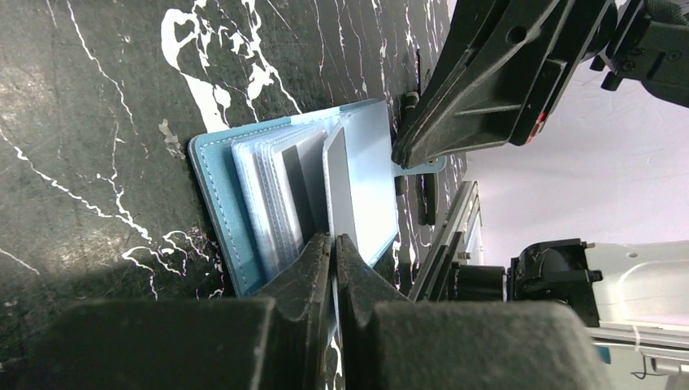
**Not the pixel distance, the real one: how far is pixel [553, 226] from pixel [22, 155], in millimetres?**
716 mm

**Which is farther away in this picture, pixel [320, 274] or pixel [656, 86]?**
pixel [656, 86]

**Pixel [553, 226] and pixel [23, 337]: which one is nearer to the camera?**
pixel [23, 337]

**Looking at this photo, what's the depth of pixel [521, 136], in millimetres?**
208 mm

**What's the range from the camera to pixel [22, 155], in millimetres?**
77 mm

